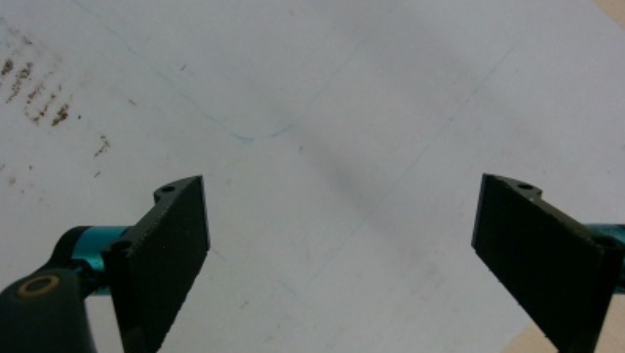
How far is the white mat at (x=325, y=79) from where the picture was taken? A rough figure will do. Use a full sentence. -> The white mat at (x=325, y=79) sits 21 centimetres from the camera.
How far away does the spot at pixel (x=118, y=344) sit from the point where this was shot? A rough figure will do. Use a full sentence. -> The camera depth at the spot at pixel (x=118, y=344) is 22 centimetres.
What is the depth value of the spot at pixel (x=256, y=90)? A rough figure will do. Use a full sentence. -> In camera coordinates, the spot at pixel (x=256, y=90) has a depth of 21 centimetres.
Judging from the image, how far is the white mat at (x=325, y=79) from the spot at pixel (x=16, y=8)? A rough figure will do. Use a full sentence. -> Going straight from the white mat at (x=325, y=79) to the spot at pixel (x=16, y=8) covers 20 centimetres.
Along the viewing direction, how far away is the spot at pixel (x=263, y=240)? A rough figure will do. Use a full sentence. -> The spot at pixel (x=263, y=240) appears at a camera distance of 22 centimetres.
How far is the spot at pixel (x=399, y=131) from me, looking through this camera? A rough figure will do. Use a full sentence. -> The camera sees the spot at pixel (x=399, y=131) at a depth of 21 centimetres.
